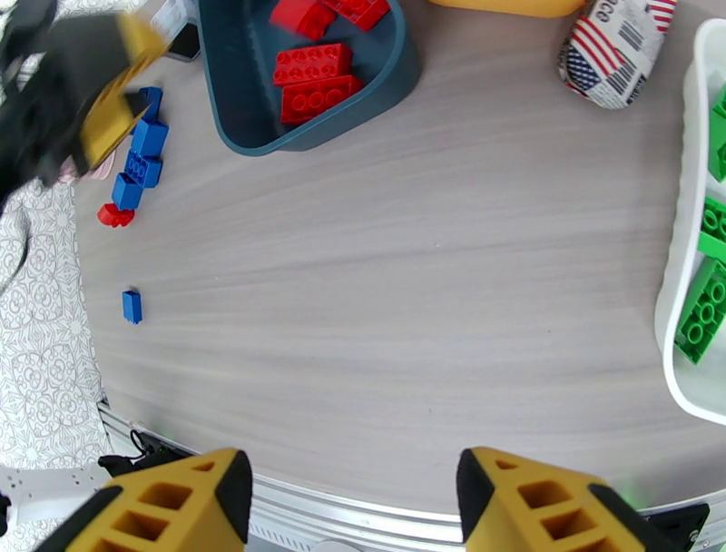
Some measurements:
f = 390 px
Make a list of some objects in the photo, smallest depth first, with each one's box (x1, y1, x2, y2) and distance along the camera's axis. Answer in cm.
1. American flag wrapped package: [558, 0, 677, 110]; 15.8 cm
2. yellow plastic object: [81, 13, 169, 170]; 20.0 cm
3. red toy brick: [270, 0, 336, 40]; 25.8 cm
4. red toy brick: [273, 43, 352, 85]; 26.1 cm
5. red toy brick: [281, 75, 362, 123]; 27.5 cm
6. blue plastic bin: [198, 0, 421, 156]; 29.5 cm
7. blue toy brick: [124, 151, 162, 189]; 39.0 cm
8. blue toy brick: [112, 172, 143, 211]; 40.8 cm
9. red toy brick: [97, 202, 135, 228]; 41.0 cm
10. blue toy brick: [122, 290, 142, 324]; 44.9 cm

